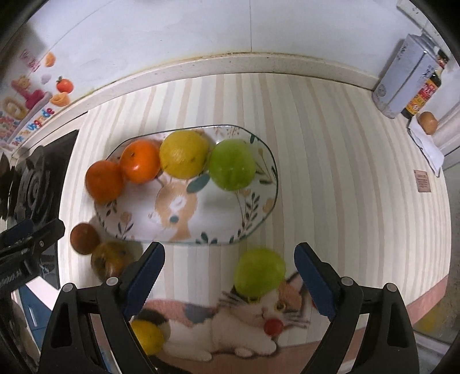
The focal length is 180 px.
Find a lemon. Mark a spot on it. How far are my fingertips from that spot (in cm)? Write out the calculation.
Where the fingertips would meet: pixel (230, 244), depth ≈ 12.9 cm
Lemon: pixel (184, 151), depth ≈ 18.9 cm
Forward = object depth − fingertip depth = 18.9 − 12.9 = 6.0 cm
Right of the fingertips ≈ -5.1 cm
Down from the fingertips ≈ -8.5 cm
Total distance = √(forward² + right² + down²) = √(6.0² + (-5.1)² + (-8.5)²) = 11.6 cm
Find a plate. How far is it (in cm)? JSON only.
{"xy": [166, 209], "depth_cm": 23.3}
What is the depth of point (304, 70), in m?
0.268
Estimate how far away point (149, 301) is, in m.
0.210
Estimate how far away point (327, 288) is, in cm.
6.4
